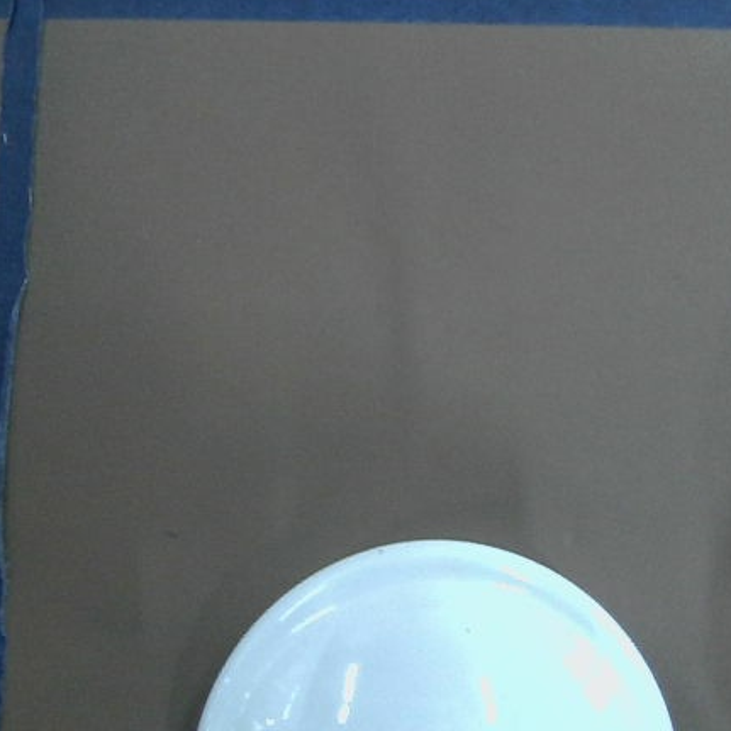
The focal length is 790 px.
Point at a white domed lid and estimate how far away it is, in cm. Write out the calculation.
Position in the image: (412, 636)
Edge pixels: (245, 636), (626, 636)
Size in pixels = 626 - 245 = 381 px
Physical size ≈ 8.7 cm
Depth = focal length * physical size / size in pixels = 790 * 8.7 / 381 = 18.0 cm
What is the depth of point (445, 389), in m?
0.192
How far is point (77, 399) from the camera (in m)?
0.192
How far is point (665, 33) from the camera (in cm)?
20.0
